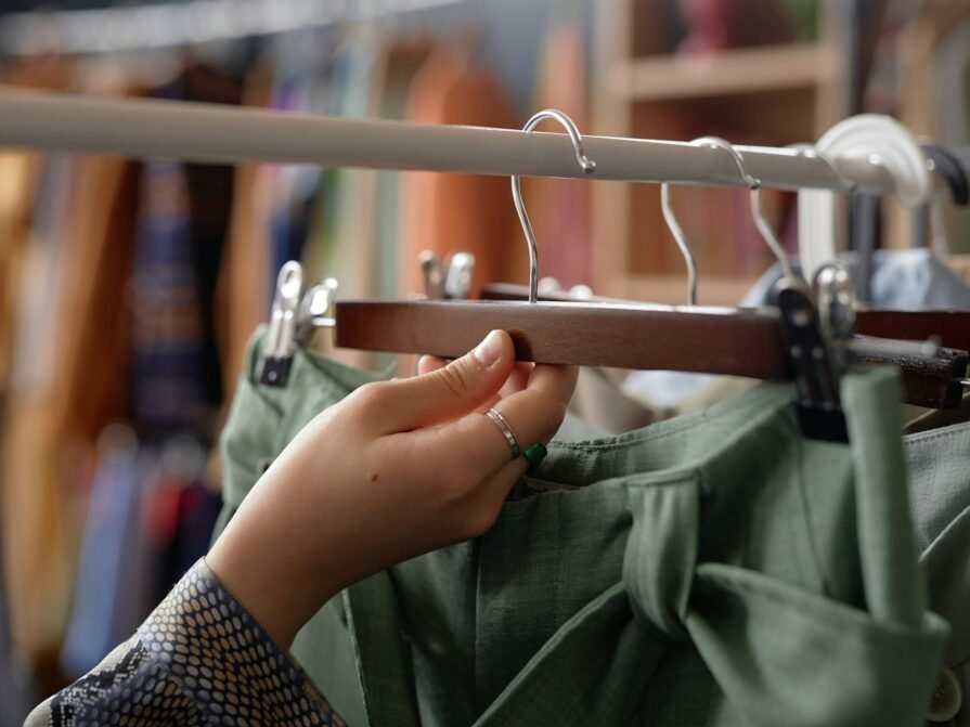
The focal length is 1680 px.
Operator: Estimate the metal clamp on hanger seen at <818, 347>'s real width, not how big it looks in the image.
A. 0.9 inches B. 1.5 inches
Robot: A
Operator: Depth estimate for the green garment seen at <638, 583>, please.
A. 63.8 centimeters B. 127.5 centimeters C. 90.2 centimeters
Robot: A
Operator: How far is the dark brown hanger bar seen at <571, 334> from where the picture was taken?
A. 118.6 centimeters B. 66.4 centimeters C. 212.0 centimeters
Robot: B
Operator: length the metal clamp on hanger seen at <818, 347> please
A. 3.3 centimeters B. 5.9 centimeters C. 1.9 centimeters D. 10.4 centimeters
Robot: B
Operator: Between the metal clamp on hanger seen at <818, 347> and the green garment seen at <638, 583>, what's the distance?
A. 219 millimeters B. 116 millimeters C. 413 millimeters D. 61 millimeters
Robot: B
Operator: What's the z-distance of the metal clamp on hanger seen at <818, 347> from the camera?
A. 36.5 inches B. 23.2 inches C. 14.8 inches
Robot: B
